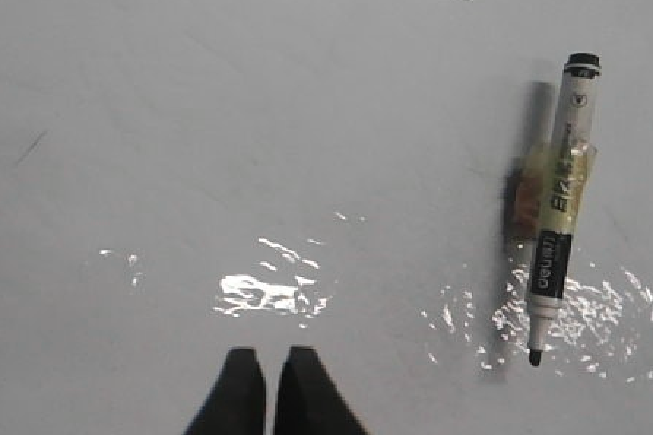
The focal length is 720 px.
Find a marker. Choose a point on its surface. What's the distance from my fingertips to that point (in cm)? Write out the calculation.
Where the fingertips would meet: at (272, 400), depth ≈ 11.6 cm
Marker: at (571, 151), depth ≈ 30.8 cm
Forward = object depth − fingertip depth = 30.8 − 11.6 = 19.2 cm
Right of the fingertips ≈ 12.7 cm
Down from the fingertips ≈ -5.2 cm
Straight-line distance = √(forward² + right² + down²) = √(19.2² + 12.7² + (-5.2)²) = 23.6 cm
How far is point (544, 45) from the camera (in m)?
0.338
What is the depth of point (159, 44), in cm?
28.6
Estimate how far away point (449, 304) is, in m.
0.321
